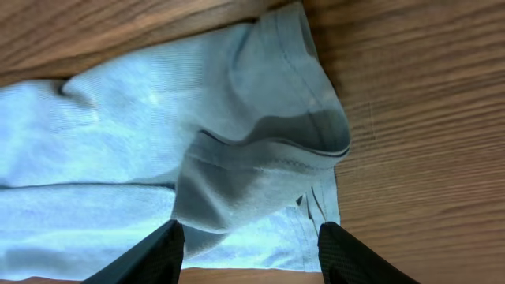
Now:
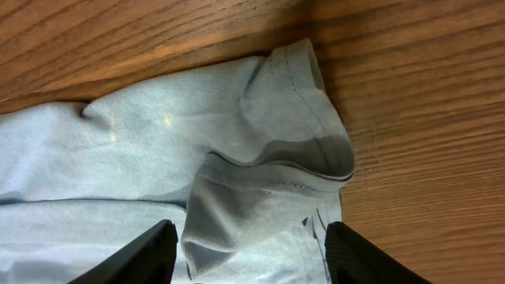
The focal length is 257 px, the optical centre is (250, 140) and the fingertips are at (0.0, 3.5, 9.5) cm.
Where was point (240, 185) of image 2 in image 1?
[231, 164]
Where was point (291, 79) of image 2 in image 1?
[281, 46]
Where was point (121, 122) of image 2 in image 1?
[104, 100]
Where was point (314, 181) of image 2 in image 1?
[308, 158]
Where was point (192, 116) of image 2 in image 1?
[178, 91]
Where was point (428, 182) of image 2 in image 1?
[426, 158]
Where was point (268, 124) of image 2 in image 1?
[259, 98]
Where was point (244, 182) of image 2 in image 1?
[235, 161]
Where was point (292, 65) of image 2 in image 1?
[282, 31]
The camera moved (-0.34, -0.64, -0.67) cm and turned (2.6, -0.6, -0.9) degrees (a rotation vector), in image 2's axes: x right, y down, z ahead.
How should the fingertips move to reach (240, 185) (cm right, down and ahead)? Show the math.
In image 1: (231, 164)
Lens distortion: small
Without the rotation = (231, 164) rotated by (-2.6, 0.6, 0.9) degrees = (233, 176)
Shift in y = 176 − 185 = -9 px, too small to triangulate
Depth by eye ≈ 14.1 cm
Right of the camera = (x − centre x) × depth ÷ focal length = (240 − 250) × 14.1 ÷ 257 = -0.5 cm
Down from the camera = (y − centre y) × depth ÷ focal length = (185 − 140) × 14.1 ÷ 257 = 2.5 cm
From the fingertips = (right, down, depth) − fingertips = (-0.5, 2.5, 14.1) − (0.0, 3.5, 9.5) = (-0.5, -1.0, 4.6) cm
Between the fingers? no
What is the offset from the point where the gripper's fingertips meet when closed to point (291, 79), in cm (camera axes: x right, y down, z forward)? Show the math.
In image 1: (281, 46)
Lens distortion: small
Without the rotation = (281, 46) rotated by (-2.6, 0.6, 0.9) degrees = (285, 59)
Shift in y = 59 − 79 = -20 px
Pixels from centre = 59 − 140 = -81 px
Depth = (focal length × move down − pixels from centre × move ahead) ÷ shift = (257 × (-0.64) − (-81) × (-0.67)) ÷ (-20) = (-164.48 − 54.27) ÷ (-20) = -218.75 ÷ (-20) = 10.9 cm
Right of the camera = (x − centre x) × depth ÷ focal length = (291 − 250) × 10.9 ÷ 257 = 1.7 cm
Down from the camera = (y − centre y) × depth ÷ focal length = (79 − 140) × 10.9 ÷ 257 = -2.6 cm
From the fingertips = (right, down, depth) − fingertips = (1.7, -2.6, 10.9) − (0.0, 3.5, 9.5) = (1.7, -6.1, 1.4) cm
Between the fingers? no
